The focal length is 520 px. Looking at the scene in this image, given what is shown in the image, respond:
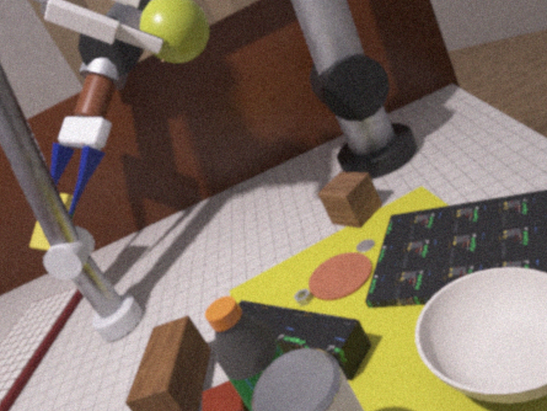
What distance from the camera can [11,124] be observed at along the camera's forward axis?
0.648m

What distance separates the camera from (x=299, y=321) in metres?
0.579

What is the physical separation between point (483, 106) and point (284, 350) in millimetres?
570

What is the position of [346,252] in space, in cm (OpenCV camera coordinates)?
(9.6, 6.2, 70.8)

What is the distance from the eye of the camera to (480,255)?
582 mm

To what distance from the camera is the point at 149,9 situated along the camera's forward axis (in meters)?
0.577

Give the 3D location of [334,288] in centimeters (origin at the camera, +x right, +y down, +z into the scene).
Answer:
(7.5, 10.1, 65.6)

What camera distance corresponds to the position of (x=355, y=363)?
537mm

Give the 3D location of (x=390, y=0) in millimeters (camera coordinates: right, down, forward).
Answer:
(216, -379, 950)

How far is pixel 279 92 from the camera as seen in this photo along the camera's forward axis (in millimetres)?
1011

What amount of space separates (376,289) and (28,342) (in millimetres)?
601

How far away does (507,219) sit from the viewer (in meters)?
0.610

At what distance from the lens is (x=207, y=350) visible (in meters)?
0.660

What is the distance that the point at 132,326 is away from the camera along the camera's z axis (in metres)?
0.792

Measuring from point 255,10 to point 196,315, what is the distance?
55.1 cm
